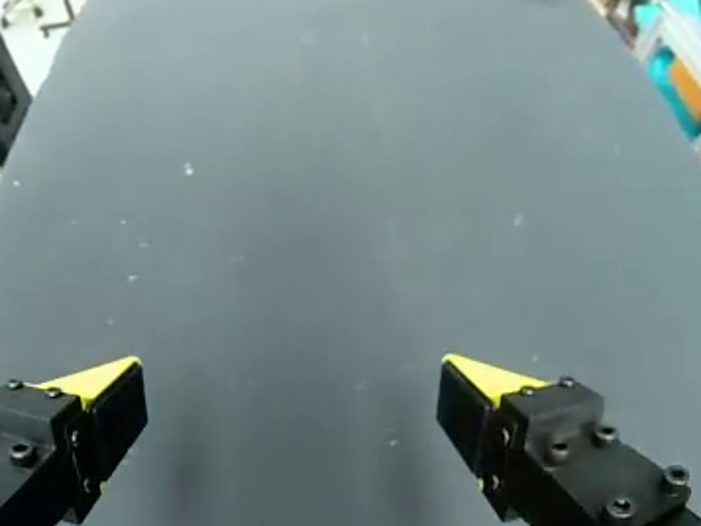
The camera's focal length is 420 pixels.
pixel <246, 32> camera depth (centimetres) = 32.0
camera-to-pixel <81, 77> distance (centimetres) = 27.6
pixel <517, 340> depth value (centimetres) = 23.3
distance camera to pixel <338, 228> (centimetres) = 24.7
